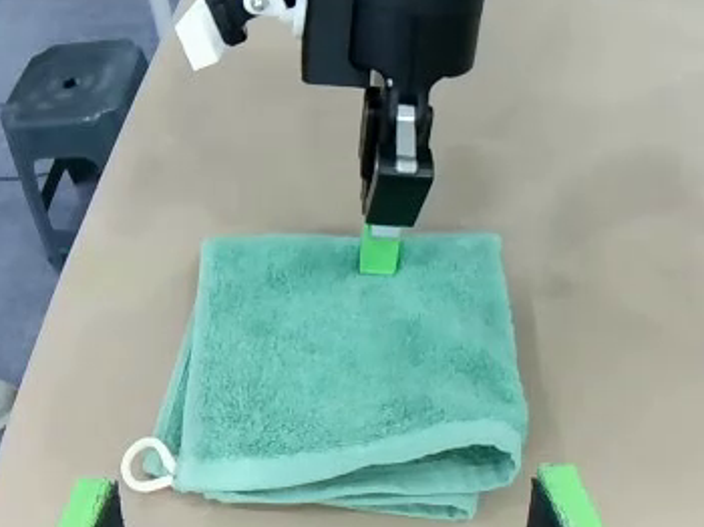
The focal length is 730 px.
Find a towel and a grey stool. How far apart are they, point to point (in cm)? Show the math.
Towel: pixel (334, 387), depth ≈ 39.3 cm
Grey stool: pixel (75, 91), depth ≈ 134.4 cm
Gap across the image ≈ 66.8 cm
Depth gap = 134.4 - 39.3 = 95.1 cm
Straight-line distance = sqrt(gap across the image^2 + depth gap^2) = sqrt(66.8^2 + 95.1^2) = 116.2 cm
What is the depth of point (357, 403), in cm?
38.5
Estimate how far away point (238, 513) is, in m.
0.368
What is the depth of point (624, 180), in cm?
48.4
